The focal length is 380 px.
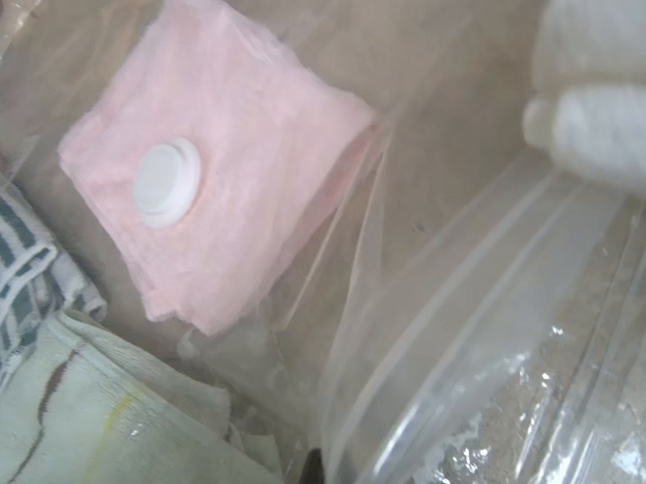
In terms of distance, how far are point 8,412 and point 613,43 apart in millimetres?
313

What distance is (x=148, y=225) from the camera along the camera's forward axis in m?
0.229

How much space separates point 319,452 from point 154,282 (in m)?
0.160

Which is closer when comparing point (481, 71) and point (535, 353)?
point (535, 353)

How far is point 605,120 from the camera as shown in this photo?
7.0 centimetres

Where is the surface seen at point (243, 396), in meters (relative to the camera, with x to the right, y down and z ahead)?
(-0.044, 0.081, 0.207)

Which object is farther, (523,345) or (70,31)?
(70,31)

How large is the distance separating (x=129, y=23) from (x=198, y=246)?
25.6cm

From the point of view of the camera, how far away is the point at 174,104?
9.74 inches

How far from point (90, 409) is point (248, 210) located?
0.430 feet

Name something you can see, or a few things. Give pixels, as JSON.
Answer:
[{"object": "vacuum bag", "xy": [466, 336]}]

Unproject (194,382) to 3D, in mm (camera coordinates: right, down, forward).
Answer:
(-69, 71, 203)

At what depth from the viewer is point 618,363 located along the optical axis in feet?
0.518

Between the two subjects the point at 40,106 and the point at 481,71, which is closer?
the point at 481,71

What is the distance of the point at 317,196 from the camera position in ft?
0.688

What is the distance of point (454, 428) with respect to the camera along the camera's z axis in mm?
172

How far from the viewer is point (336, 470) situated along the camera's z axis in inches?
3.23

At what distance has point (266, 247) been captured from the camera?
0.205 m
